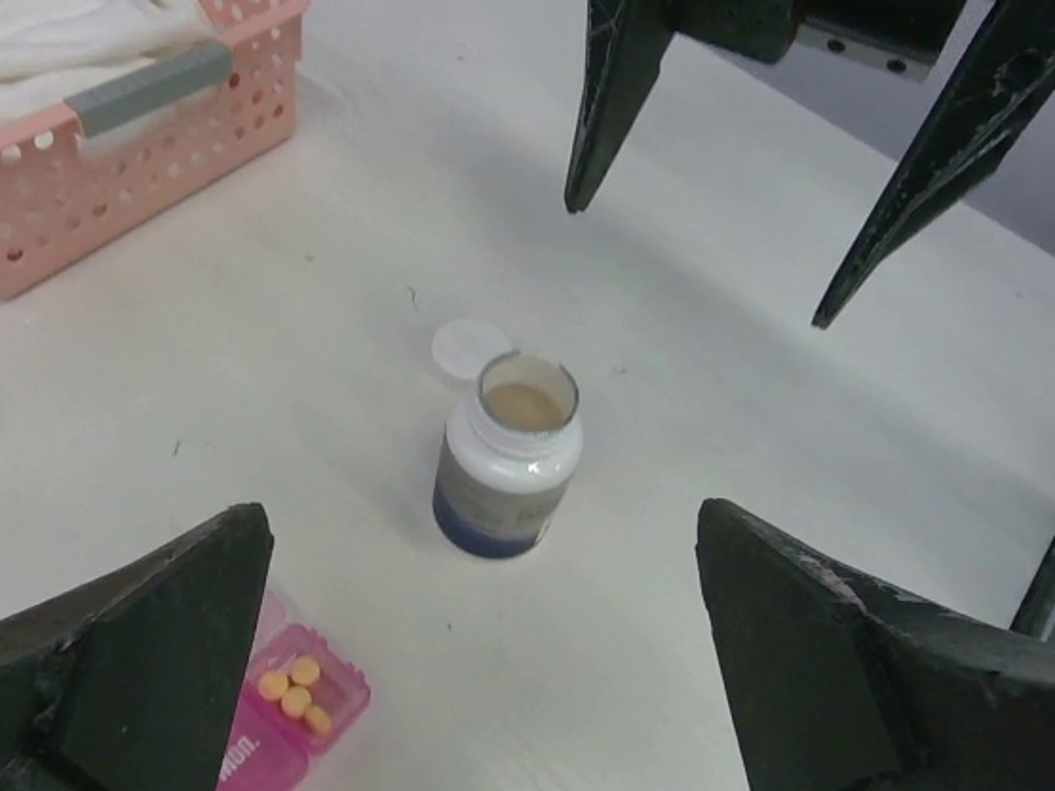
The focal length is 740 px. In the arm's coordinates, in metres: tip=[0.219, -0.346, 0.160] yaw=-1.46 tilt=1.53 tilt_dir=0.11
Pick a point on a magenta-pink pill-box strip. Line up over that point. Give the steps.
Magenta-pink pill-box strip: at (272, 752)
Going straight down, the gripper lands at: (425, 720)
Gap right in the image ≈ -0.049 m
Gap up in the image ≈ -0.017 m
Image right, in the arm's axes = (cos(yaw), sin(yaw)) = (cos(-1.46), sin(-1.46)) = (0.111, -0.994)
Image up, in the arm's axes = (-sin(yaw), cos(yaw)) = (0.994, 0.111)
Move = gap right × image right + gap up × image up = -0.049 × (0.111, -0.994) + (-0.017) × (0.994, 0.111) = (-0.022, 0.047) m
Goal = tip + move = (0.219, -0.346) + (-0.022, 0.047) = (0.197, -0.299) m
Distance to move = √((-0.022)² + 0.047²) = 0.052 m
Lined up to begin with (within 0.02 m)? 0.052 ≥ 0.02, so no
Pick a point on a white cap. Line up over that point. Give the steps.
White cap: at (466, 347)
Going straight down, the gripper lands at: (425, 720)
Gap right in the image ≈ 0.010 m
Gap up in the image ≈ 0.169 m
Image right, in the arm's axes = (cos(yaw), sin(yaw)) = (cos(-1.46), sin(-1.46)) = (0.111, -0.994)
Image up, in the arm's axes = (-sin(yaw), cos(yaw)) = (0.994, 0.111)
Move = gap right × image right + gap up × image up = 0.010 × (0.111, -0.994) + 0.169 × (0.994, 0.111) = (0.169, 0.009) m
Goal = tip + move = (0.219, -0.346) + (0.169, 0.009) = (0.388, -0.337) m
Distance to move = √(0.169² + 0.009²) = 0.169 m
Lined up to begin with (within 0.02 m)? 0.169 ≥ 0.02, so no
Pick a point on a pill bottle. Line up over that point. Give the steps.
Pill bottle: at (512, 442)
Going straight down, the gripper lands at: (425, 720)
Gap right in the image ≈ 0.018 m
Gap up in the image ≈ 0.066 m
Image right, in the arm's axes = (cos(yaw), sin(yaw)) = (cos(-1.46), sin(-1.46)) = (0.111, -0.994)
Image up, in the arm's axes = (-sin(yaw), cos(yaw)) = (0.994, 0.111)
Move = gap right × image right + gap up × image up = 0.018 × (0.111, -0.994) + 0.066 × (0.994, 0.111) = (0.068, -0.011) m
Goal = tip + move = (0.219, -0.346) + (0.068, -0.011) = (0.287, -0.357) m
Distance to move = √(0.068² + (-0.011)²) = 0.069 m
Lined up to begin with (within 0.02 m)? 0.069 ≥ 0.02, so no
